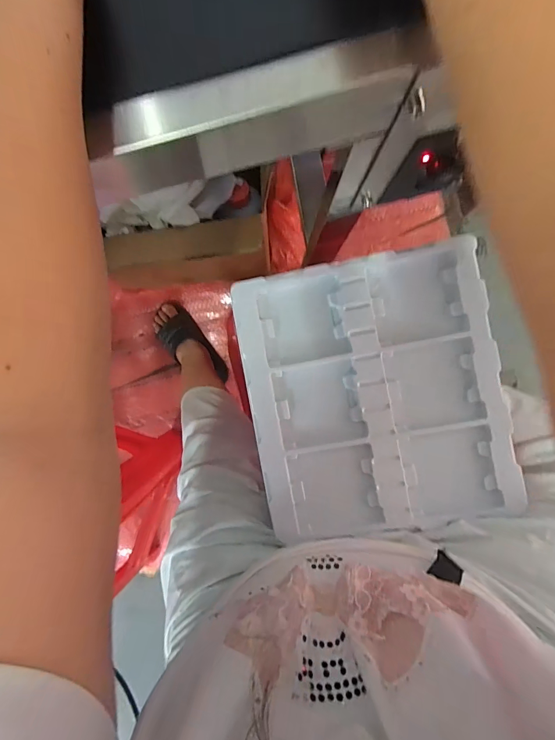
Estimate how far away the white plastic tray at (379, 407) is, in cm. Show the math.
Edges: (349, 260), (403, 529)
Real size ≈ 31.8 cm
Size in pixels = √((403 − 349)² + (529 − 260)²) = 274 px
Focal length ≈ 360 px
Distance from the camera = focal length × real size ÷ size in pixels = 360 × 31.8 ÷ 274 = 41.8 cm
